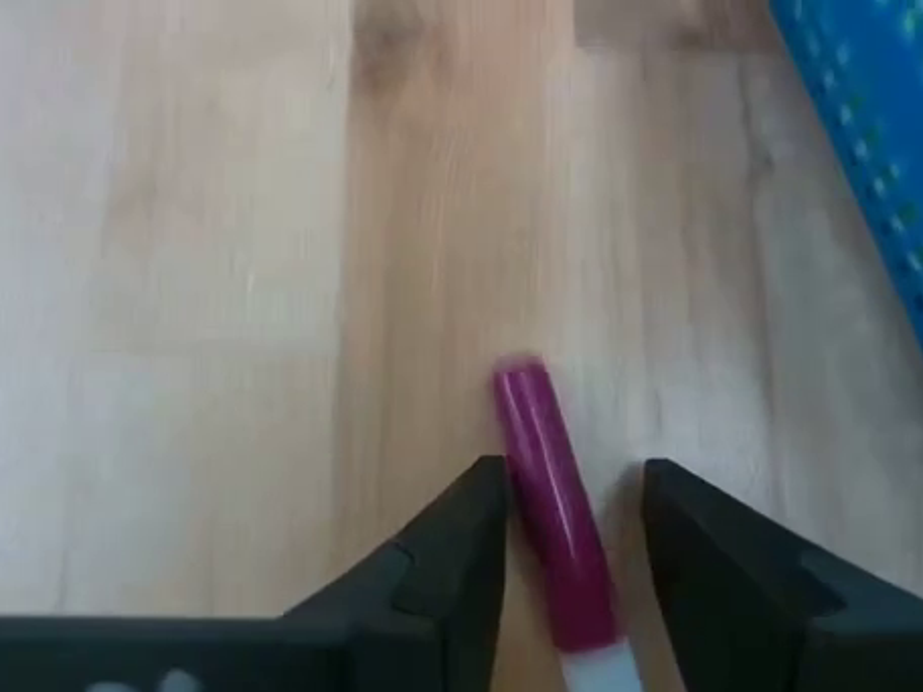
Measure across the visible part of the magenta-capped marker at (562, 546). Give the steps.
True size ≈ 1.0 cm
Opposite edges: (537, 554), (598, 537)
Apparent size = √((598 - 537)² + (554 - 537)²) = 63 px
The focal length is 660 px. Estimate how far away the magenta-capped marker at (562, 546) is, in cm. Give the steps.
Distance from the camera = focal length × true size / apparent size = 660 × 1.0 / 63 = 10.5 cm
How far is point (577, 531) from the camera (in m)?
0.10
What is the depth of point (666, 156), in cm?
12.3
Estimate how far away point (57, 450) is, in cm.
11.2
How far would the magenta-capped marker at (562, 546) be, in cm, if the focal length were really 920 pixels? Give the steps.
Distance from the camera = focal length × true size / apparent size = 920 × 1.0 / 63 = 14.6 cm
